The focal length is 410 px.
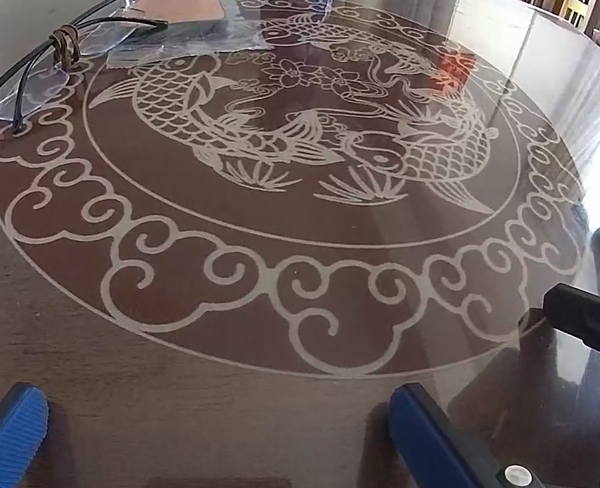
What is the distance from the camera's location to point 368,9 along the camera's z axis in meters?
0.333

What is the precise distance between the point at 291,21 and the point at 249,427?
0.936 feet

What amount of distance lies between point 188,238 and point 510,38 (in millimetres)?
437

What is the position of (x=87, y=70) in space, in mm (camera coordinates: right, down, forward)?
(-125, -111, 213)

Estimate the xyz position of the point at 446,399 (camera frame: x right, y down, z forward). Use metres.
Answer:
(0.051, 0.050, 0.124)

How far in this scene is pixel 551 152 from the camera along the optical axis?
236 millimetres

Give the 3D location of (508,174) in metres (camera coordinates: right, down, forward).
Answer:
(0.118, -0.039, 0.207)

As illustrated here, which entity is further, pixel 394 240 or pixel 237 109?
pixel 237 109

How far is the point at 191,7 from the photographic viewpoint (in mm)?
262

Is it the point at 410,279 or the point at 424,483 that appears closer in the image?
the point at 424,483

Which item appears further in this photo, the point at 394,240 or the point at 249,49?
the point at 249,49

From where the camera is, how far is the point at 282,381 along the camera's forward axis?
0.392ft

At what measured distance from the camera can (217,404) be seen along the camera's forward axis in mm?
112

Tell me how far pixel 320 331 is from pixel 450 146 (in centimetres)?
13.6

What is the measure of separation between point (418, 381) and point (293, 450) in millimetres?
48

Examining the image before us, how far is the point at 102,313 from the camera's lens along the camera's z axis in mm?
122

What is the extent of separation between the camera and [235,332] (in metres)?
0.127

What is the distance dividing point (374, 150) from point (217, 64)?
0.110 metres

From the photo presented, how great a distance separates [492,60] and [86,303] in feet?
1.196

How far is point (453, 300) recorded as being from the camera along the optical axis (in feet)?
0.489

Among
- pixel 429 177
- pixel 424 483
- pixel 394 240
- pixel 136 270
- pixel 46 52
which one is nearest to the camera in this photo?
pixel 424 483

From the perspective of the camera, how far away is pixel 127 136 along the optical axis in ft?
0.581

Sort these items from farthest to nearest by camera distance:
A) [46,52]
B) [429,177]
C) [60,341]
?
[46,52]
[429,177]
[60,341]
